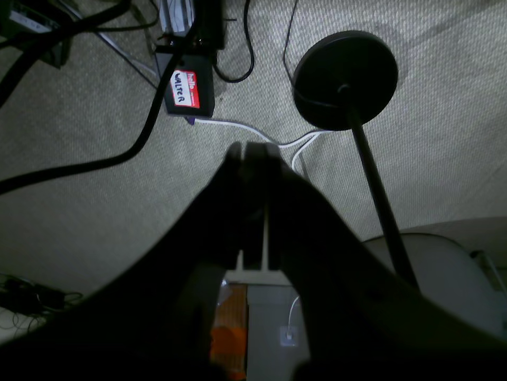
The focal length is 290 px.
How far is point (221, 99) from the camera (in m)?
0.632
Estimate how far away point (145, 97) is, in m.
0.631
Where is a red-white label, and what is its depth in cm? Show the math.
Location: (187, 90)
Edges: (182, 70), (186, 106)
Span in the image = sqrt((186 - 182)^2 + (106 - 70)^2) = 36 px
Real span: about 6.6 cm
Distance from the camera = focal length * real span / span in the image = 290 * 6.6 / 36 = 53.2 cm
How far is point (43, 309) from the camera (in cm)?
167.8
